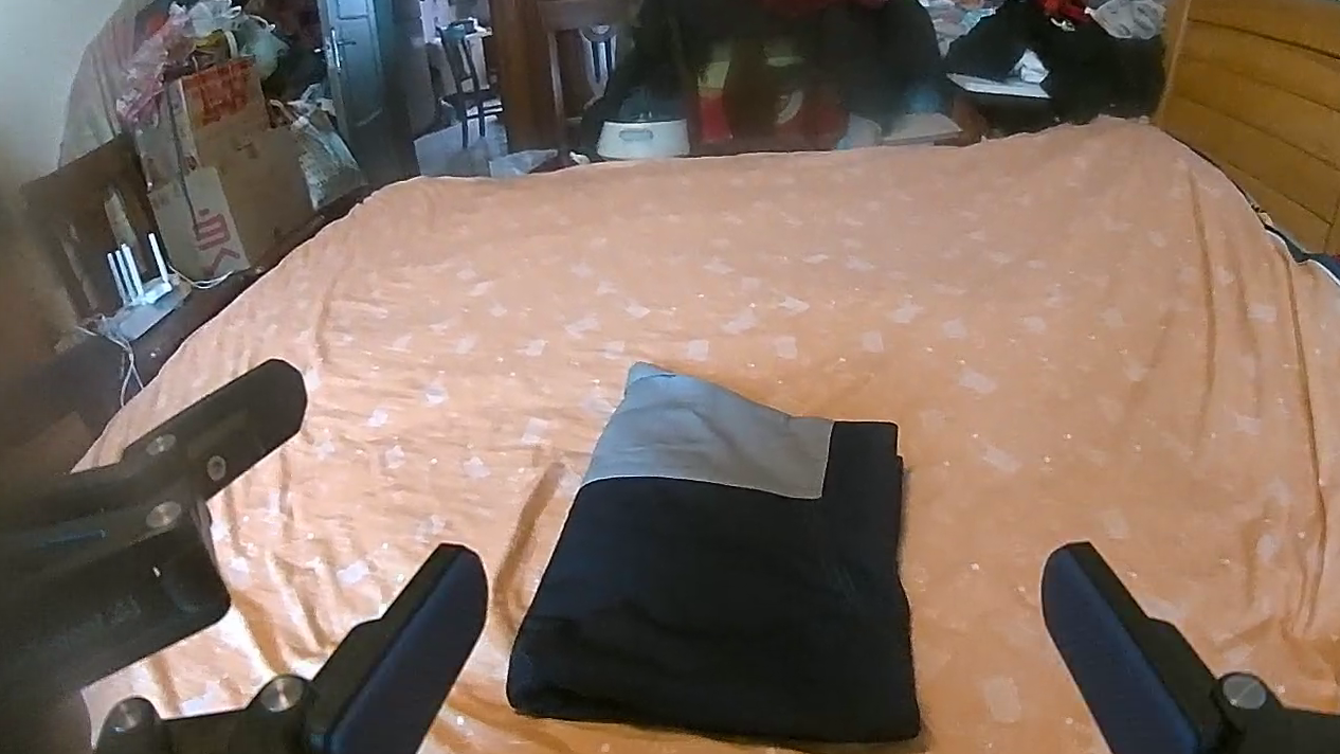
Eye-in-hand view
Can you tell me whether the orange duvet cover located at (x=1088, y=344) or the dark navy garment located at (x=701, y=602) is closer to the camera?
The closer one is the dark navy garment.

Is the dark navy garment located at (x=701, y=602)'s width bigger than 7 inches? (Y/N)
Y.

